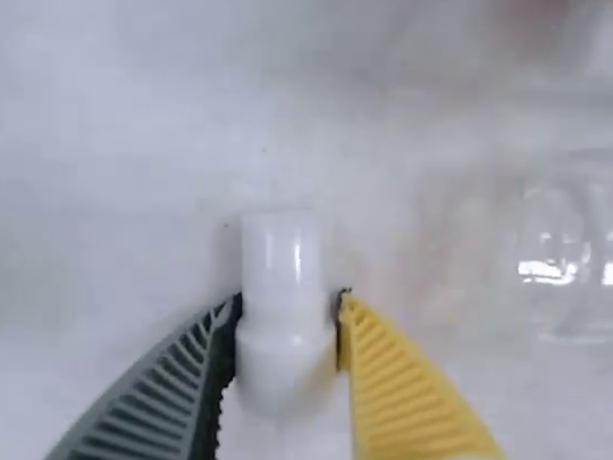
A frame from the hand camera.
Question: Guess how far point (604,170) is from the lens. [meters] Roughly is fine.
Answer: The depth is 0.13 meters.

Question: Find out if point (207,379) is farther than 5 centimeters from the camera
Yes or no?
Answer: Yes

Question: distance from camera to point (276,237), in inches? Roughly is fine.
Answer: The depth is 5 inches.

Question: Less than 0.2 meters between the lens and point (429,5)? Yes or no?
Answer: Yes

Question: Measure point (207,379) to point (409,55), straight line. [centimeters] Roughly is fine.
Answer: roughly 9 centimeters

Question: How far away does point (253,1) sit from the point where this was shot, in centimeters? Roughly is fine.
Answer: The camera is 12 centimeters from point (253,1).

